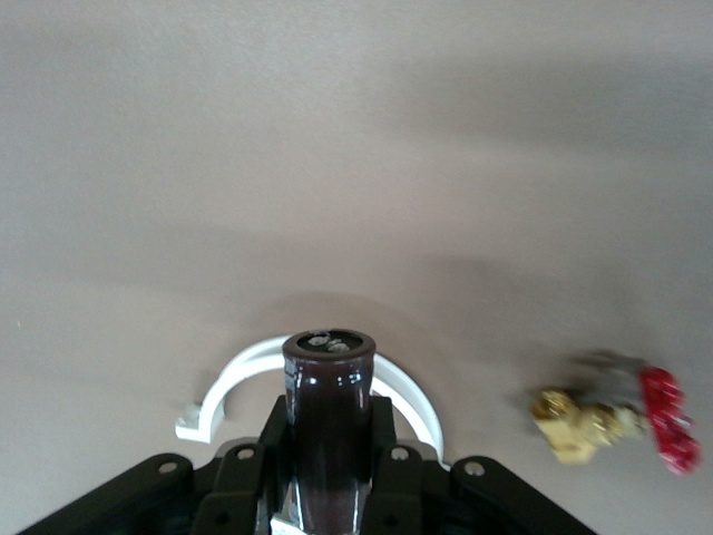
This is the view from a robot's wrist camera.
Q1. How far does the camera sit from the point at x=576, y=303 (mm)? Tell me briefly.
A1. The distance between the lens and the point at x=576, y=303 is 233 millimetres.

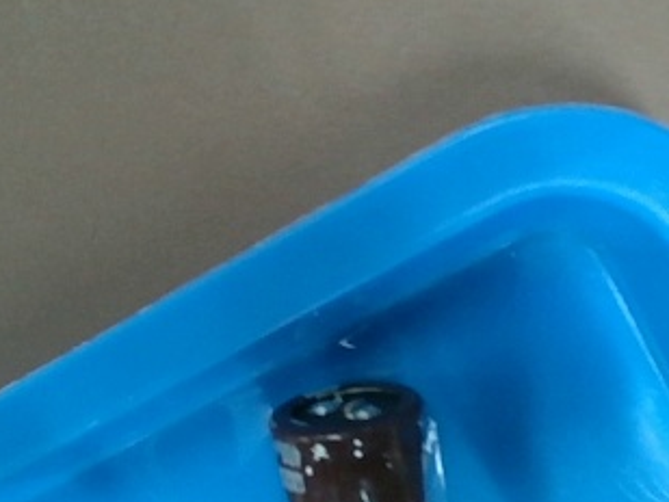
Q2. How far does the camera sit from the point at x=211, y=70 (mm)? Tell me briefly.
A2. The distance between the lens and the point at x=211, y=70 is 171 millimetres.

